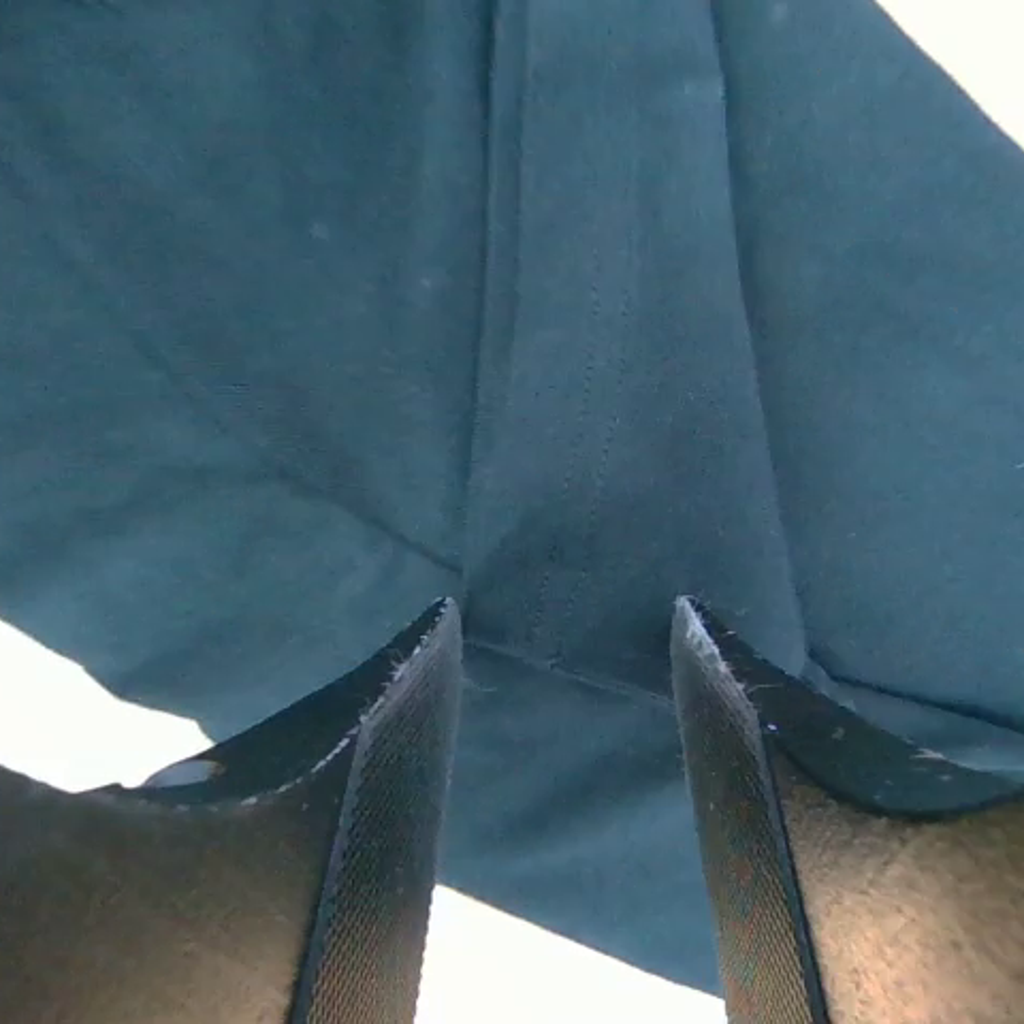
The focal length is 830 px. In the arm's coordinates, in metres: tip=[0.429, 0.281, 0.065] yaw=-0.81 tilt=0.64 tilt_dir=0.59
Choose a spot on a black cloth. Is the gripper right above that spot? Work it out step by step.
Black cloth: pixel (323, 314)
Spot straight below the gripper: (557, 592)
Error right in the picture ≈ -0.044 m
Error up in the picture ≈ 0.054 m
Picture right, in the arm's axes = (cos(yaw), sin(yaw)) = (cos(-0.81), sin(-0.81)) = (0.689, -0.724)
Picture up, in the arm's axes = (-sin(yaw), cos(yaw)) = (0.724, 0.689)
Move = error right × picture right + error up × picture up = -0.044 × (0.689, -0.724) + 0.054 × (0.724, 0.689) = (0.009, 0.069) m
Target = tip + move = (0.429, 0.281) + (0.009, 0.069) = (0.438, 0.350) m
Length of the move = √(0.009² + 0.069²) = 0.070 m
Lined up (within 0.02 m)? 0.070 ≥ 0.02, so no
